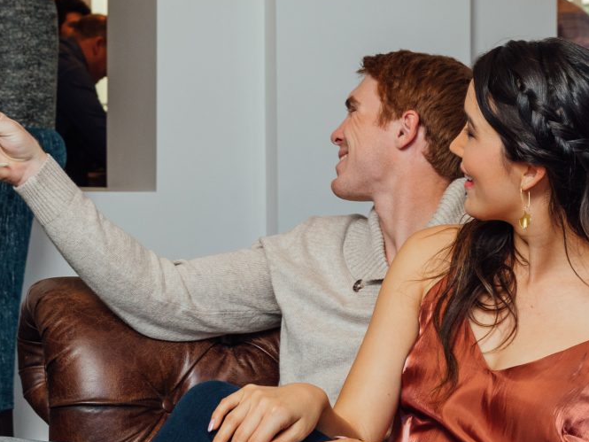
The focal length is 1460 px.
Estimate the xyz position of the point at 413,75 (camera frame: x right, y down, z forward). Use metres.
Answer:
(0.18, -0.22, 2.27)

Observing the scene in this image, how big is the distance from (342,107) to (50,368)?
181cm

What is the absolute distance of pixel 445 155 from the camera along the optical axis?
2251 millimetres

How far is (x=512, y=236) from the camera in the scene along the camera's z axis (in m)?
1.90

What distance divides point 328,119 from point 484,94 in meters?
2.11

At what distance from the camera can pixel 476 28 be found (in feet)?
13.8

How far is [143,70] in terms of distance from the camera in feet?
13.0

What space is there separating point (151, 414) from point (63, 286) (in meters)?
0.28

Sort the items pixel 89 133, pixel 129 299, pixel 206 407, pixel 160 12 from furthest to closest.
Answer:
pixel 89 133 → pixel 160 12 → pixel 129 299 → pixel 206 407

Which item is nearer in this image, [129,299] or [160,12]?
[129,299]

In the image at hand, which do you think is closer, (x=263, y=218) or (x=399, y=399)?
(x=399, y=399)

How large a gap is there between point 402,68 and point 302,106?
157 cm

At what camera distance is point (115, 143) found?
425cm

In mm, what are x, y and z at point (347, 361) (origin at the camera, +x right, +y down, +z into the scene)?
(76, 207, 2179)

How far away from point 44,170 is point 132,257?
19cm

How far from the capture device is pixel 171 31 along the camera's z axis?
385cm

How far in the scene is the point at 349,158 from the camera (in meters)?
2.27

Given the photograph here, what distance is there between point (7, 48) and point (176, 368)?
1.93 meters

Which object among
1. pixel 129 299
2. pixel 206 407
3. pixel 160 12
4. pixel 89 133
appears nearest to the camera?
pixel 206 407

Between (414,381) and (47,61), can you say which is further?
(47,61)

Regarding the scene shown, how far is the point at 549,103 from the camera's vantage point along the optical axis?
68.1 inches

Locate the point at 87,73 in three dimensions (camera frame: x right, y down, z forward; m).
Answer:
(-0.68, -0.49, 4.78)

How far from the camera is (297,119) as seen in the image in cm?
384
